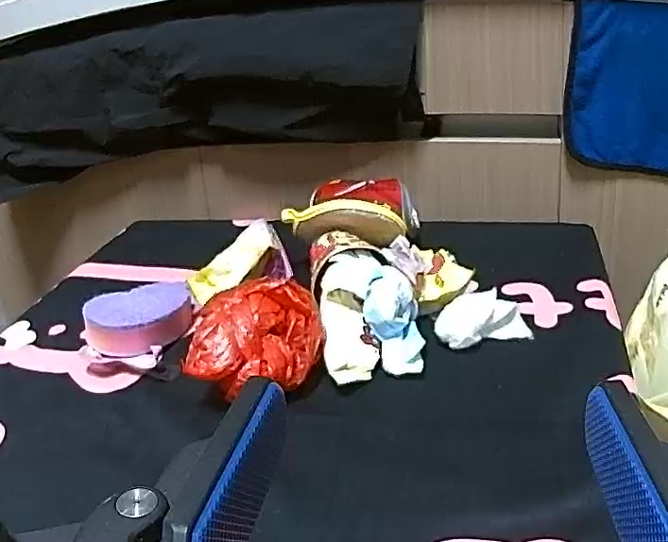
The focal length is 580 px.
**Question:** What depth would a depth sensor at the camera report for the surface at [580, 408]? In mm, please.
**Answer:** Maybe 357mm.

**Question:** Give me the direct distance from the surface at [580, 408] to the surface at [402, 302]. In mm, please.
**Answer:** approx 153mm

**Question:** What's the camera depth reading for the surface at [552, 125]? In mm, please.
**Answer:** The surface at [552, 125] sits about 593mm away.

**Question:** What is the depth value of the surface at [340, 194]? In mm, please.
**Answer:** It's 572mm away.

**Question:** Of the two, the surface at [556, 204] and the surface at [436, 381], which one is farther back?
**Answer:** That's the surface at [556, 204].

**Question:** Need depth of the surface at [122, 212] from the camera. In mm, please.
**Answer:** The camera is 795mm from the surface at [122, 212].

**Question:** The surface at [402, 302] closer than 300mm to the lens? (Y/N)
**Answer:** N.

